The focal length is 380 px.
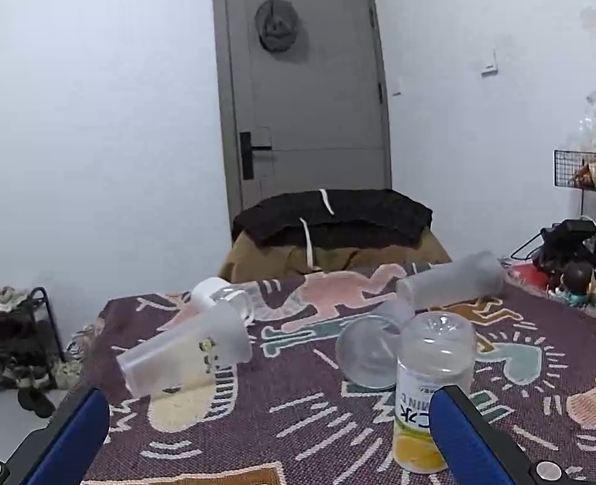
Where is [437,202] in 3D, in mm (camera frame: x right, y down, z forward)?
(636, -187, 1658)

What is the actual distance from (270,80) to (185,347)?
1674mm

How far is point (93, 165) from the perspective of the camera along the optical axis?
1.66 metres

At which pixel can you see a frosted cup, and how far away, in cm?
(185, 353), 41.1 cm

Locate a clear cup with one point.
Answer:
(366,350)

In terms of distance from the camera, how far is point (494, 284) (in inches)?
24.05

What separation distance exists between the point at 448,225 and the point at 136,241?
147.6 centimetres

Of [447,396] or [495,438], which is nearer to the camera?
[495,438]

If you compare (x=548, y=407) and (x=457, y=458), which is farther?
(x=548, y=407)

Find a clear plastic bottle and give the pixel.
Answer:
(428, 391)

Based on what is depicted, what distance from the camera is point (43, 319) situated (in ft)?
5.37

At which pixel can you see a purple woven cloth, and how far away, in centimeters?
(325, 465), 29.1 centimeters

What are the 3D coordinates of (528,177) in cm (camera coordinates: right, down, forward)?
(76.6, -22.8, 109.9)

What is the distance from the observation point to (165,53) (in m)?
1.65

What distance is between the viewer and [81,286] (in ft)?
5.72

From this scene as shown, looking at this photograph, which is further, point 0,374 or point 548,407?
point 0,374

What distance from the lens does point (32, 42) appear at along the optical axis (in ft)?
4.67

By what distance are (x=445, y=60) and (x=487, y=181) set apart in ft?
1.81

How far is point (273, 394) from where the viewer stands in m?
0.41

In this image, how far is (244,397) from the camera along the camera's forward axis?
0.40m

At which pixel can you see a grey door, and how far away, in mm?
[303,85], 1849 mm

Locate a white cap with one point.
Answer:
[222, 297]

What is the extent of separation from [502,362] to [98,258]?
1.83 metres
